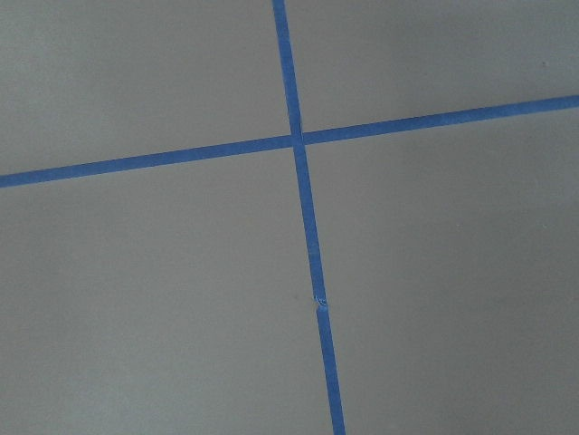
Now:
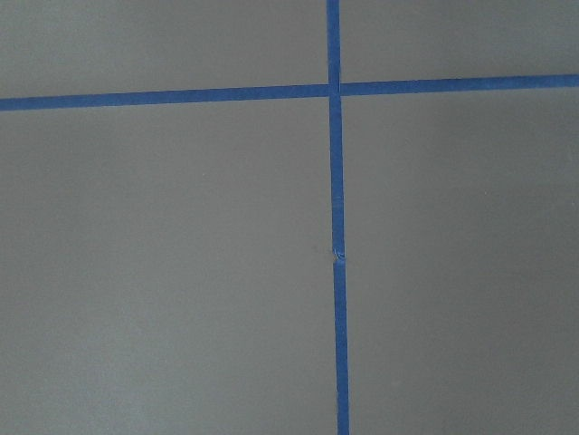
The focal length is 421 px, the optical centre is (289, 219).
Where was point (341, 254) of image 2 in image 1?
[323, 300]
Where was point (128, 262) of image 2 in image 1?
[108, 332]
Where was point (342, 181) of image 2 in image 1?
[315, 228]
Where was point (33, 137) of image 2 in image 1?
[1, 216]
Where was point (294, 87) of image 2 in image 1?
[258, 141]
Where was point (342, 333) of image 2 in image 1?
[333, 380]
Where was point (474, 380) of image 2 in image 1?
[471, 413]
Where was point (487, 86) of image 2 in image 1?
[445, 121]
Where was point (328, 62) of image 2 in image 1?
[289, 113]
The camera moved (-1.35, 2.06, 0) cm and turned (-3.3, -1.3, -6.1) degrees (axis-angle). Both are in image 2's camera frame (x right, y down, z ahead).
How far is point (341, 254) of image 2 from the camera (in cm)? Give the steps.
In image 1: (323, 300)
Lens distortion: small
Without the rotation = (323, 300) rotated by (3.3, 1.3, 6.1) degrees = (325, 279)
Disparity in y = 279 - 254 = 25 px
Pixels from centre = 279 - 219 = 60 px
Depth = (focal length × move down - pixels from centre × move ahead) / disparity = (421 × 2.06 - 60 × 0) / 25 = (867.26 - 0) / 25 = 867.26 / 25 = 34.7 cm
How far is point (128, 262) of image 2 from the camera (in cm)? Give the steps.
In image 1: (108, 332)
Lens distortion: small
Without the rotation = (108, 332) rotated by (3.3, 1.3, 6.1) degrees = (112, 287)
Disparity in y = 287 - 262 = 25 px
Pixels from centre = 287 - 219 = 68 px
Depth = (focal length × move down - pixels from centre × move ahead) / disparity = (421 × 2.06 - 68 × 0) / 25 = (867.26 - 0) / 25 = 867.26 / 25 = 34.7 cm
